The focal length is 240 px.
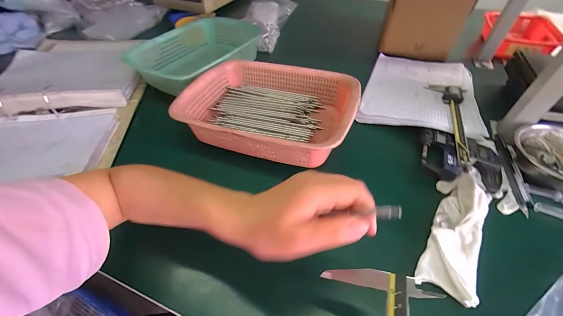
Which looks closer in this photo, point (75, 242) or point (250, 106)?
point (75, 242)

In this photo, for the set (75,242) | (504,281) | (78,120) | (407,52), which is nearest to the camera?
(75,242)

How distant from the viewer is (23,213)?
0.177m

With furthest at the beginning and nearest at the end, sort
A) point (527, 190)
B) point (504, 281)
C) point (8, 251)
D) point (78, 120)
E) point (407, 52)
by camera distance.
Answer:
point (407, 52)
point (78, 120)
point (527, 190)
point (504, 281)
point (8, 251)

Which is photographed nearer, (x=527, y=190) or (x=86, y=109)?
(x=527, y=190)

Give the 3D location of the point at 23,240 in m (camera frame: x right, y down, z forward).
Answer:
(-0.180, 0.057, 0.168)

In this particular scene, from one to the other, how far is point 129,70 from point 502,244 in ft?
2.278

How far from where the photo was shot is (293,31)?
80.5cm

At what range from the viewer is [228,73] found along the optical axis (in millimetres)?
505

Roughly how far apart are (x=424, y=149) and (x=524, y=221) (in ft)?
0.510

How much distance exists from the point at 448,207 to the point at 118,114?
0.589 meters

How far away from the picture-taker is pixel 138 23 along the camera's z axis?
0.786 metres

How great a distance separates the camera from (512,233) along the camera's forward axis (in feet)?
1.050

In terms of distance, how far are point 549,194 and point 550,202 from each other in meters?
0.012

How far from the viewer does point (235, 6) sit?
0.923 meters

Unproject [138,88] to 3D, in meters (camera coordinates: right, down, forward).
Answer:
(-0.317, -0.154, 0.535)

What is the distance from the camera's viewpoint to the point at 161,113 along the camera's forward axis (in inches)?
18.10

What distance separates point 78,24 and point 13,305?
81.9 centimetres

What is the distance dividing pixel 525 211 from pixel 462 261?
0.439 feet

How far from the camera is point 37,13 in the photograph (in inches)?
27.24

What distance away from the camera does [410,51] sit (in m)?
0.626

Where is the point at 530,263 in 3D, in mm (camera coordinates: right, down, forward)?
(305, 129, 296)

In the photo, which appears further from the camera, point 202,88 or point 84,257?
point 202,88
